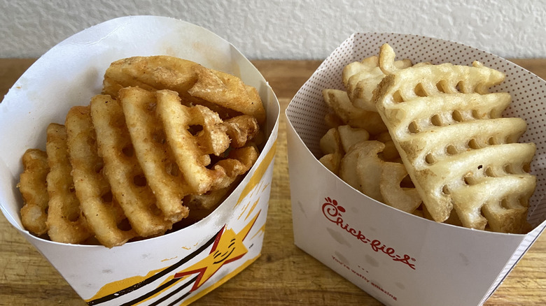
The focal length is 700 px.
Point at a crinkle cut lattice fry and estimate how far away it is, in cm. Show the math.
Location: (459, 143)
Edge pixels: (386, 45), (521, 231)
Size in pixels = √((521 - 386)² + (231 - 45)²) = 230 px
True size ≈ 7.2 cm
Depth = focal length × true size / size in pixels = 700 × 7.2 / 230 = 21.9 cm
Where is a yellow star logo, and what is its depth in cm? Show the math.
Location: (219, 254)
Edge pixels: (175, 278), (259, 214)
Size in pixels = √((259 - 175)² + (278 - 214)²) = 106 px
True size ≈ 3.6 cm
Depth = focal length × true size / size in pixels = 700 × 3.6 / 106 = 23.8 cm
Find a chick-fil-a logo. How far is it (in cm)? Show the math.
Location: (374, 243)
Edge pixels: (322, 205), (414, 269)
Size in pixels = √((414 - 322)² + (269 - 205)²) = 112 px
True size ≈ 3.7 cm
Depth = focal length × true size / size in pixels = 700 × 3.7 / 112 = 23.1 cm
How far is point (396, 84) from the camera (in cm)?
22.1
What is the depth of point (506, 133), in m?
0.23
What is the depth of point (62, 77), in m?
0.25
